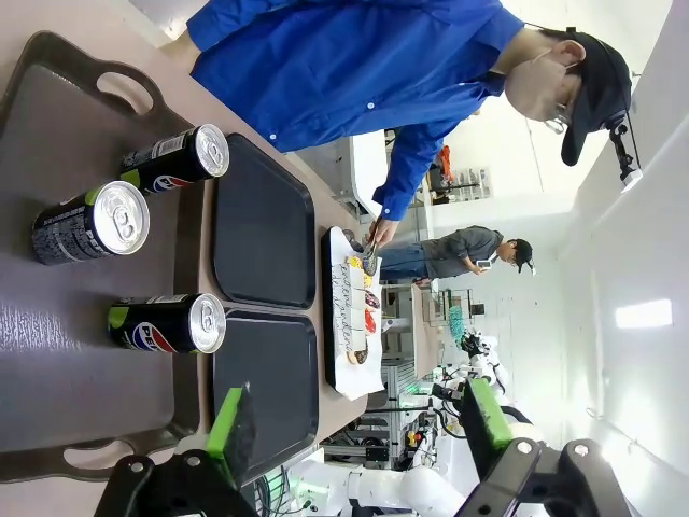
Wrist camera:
Input: What's the depth to the surface at <524, 178>?
A) 297.9 in B) 159.4 in C) 556.9 in
Output: B
Input: What's the depth to the surface at <543, 63>?
A) 21.5 in B) 30.4 in
Output: A
Input: What's the depth to the surface at <566, 177>?
A) 283.0 in B) 148.7 in C) 1025.2 in D) 538.6 in
Output: B
Input: What's the depth to the surface at <286, 136>?
A) 14.1 in B) 29.2 in C) 60.4 in
Output: B
Input: What's the depth to the surface at <415, 481>?
A) 8.3 in B) 16.9 in C) 69.9 in D) 34.4 in
Output: D
Input: What's the depth to the surface at <516, 200>?
A) 160.8 in B) 235.0 in
Output: A
Input: what depth is the surface at <296, 452> at
A) 26.1 in B) 55.4 in C) 38.0 in
Output: A
Input: Using depth, how far is the surface at <286, 136> from the surface at <296, 452>?
A) 24.0 in B) 16.3 in
Output: A
